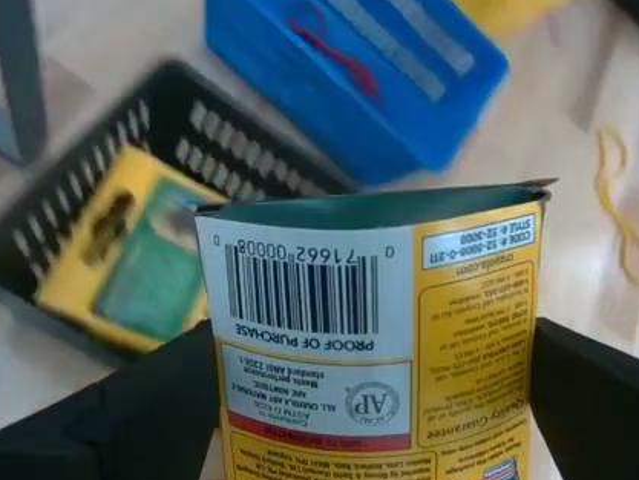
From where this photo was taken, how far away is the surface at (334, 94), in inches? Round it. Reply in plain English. The range from the camera to the surface at (334, 94) is 9 in.
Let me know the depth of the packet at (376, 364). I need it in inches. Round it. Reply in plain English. The depth of the packet at (376, 364) is 3 in.
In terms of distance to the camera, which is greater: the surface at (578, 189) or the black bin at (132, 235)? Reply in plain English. Ranking the surface at (578, 189) and the black bin at (132, 235) by depth, the farther comes out as the surface at (578, 189).
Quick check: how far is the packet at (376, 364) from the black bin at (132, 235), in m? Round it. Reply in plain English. Taking depth into account, the packet at (376, 364) and the black bin at (132, 235) are 0.13 m apart.
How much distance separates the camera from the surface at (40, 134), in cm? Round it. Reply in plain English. Seen from the camera, the surface at (40, 134) lies at a depth of 20 cm.
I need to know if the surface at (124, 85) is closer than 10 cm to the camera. no
